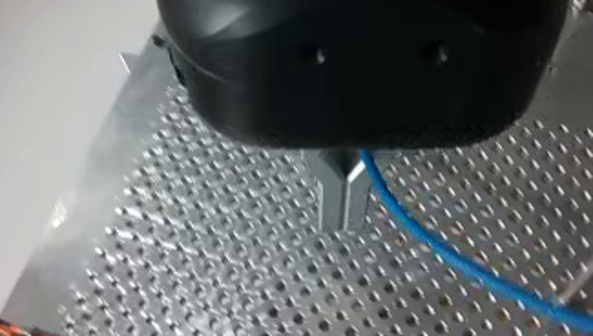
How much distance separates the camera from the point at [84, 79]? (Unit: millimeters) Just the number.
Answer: 582
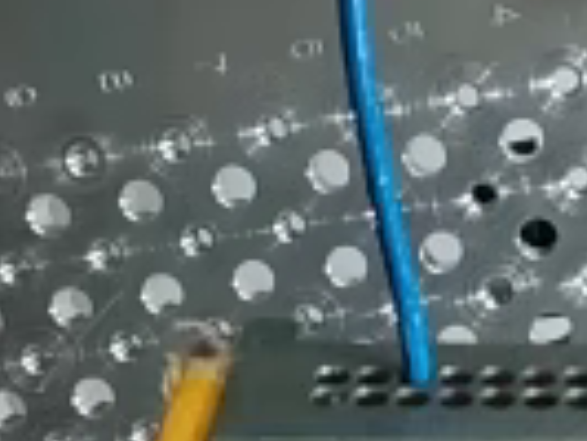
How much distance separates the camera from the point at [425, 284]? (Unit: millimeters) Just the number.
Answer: 279
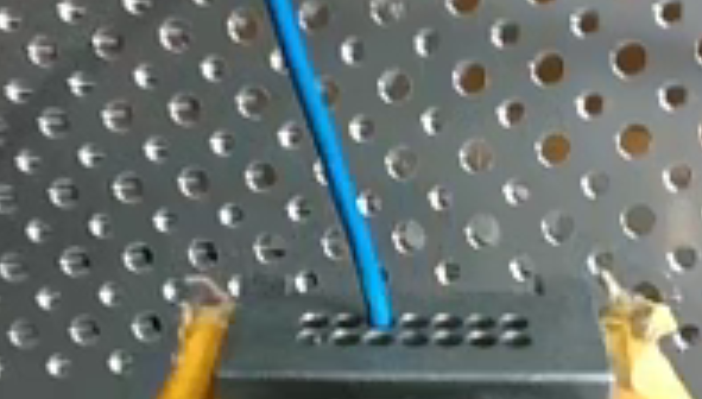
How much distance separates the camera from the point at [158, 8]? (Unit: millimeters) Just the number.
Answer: 302
